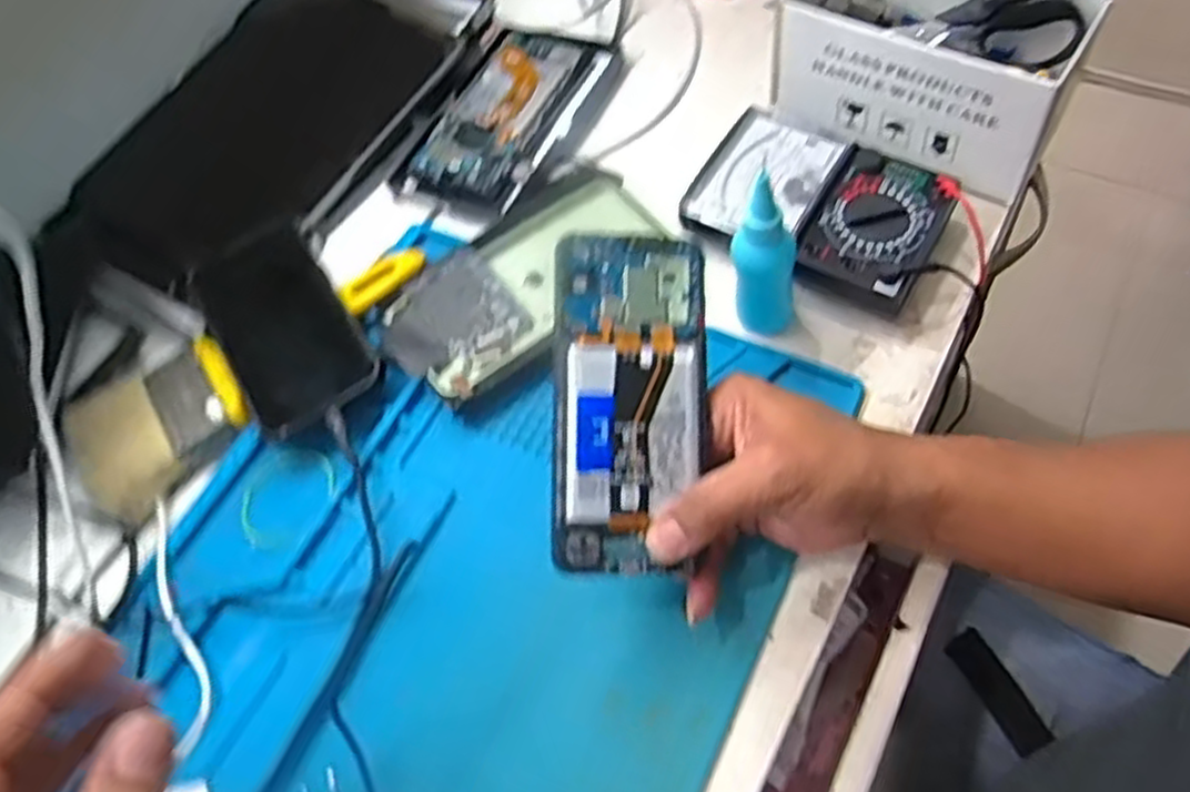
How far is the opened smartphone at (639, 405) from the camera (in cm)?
40.6
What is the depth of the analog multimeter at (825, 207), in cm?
53.7
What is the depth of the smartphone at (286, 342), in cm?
50.6
